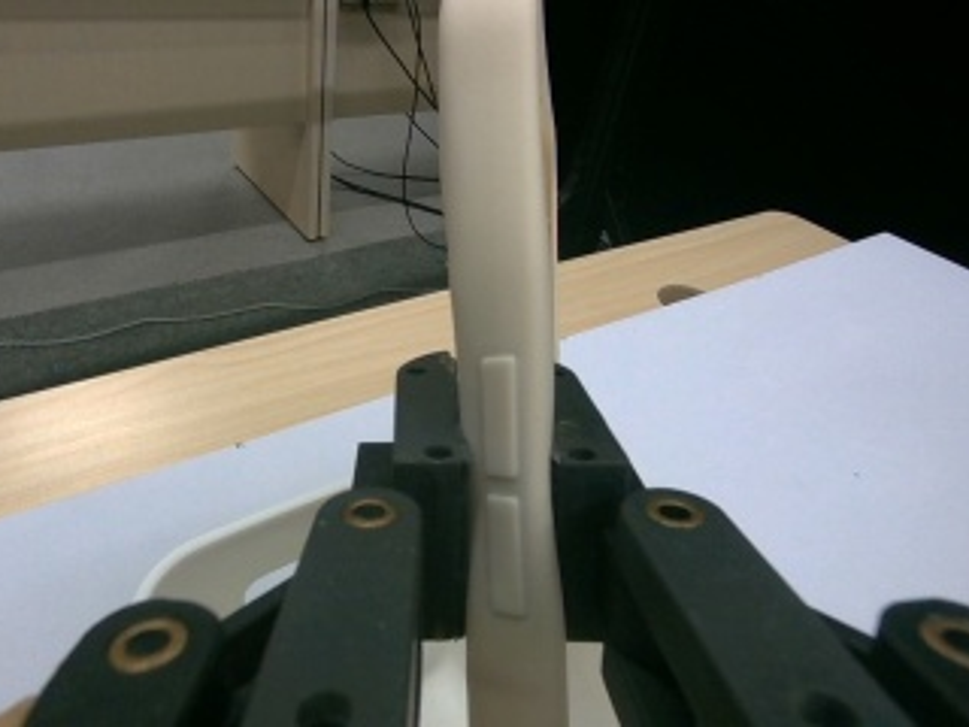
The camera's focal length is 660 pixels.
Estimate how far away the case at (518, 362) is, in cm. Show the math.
Physical size ~ 1.2 cm
Edge pixels: (460, 364), (557, 362)
Apparent size = sqrt((557 - 460)**2 + (364 - 362)**2) = 97 px
Distance from the camera = focal length * physical size / apparent size = 660 * 1.2 / 97 = 8.2 cm
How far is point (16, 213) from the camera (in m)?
1.691
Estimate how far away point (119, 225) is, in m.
1.695
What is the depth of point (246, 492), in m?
0.273
